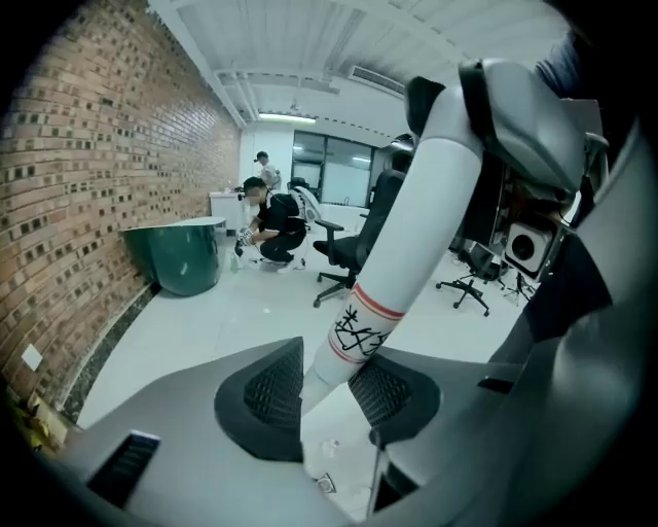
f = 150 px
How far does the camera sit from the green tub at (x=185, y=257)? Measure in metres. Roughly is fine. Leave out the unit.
0.9
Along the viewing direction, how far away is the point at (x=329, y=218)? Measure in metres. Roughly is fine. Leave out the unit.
4.7
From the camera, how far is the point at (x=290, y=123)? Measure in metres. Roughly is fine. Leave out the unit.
3.5
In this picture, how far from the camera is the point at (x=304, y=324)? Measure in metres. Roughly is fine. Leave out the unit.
1.0
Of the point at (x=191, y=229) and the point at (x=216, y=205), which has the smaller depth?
point at (x=191, y=229)
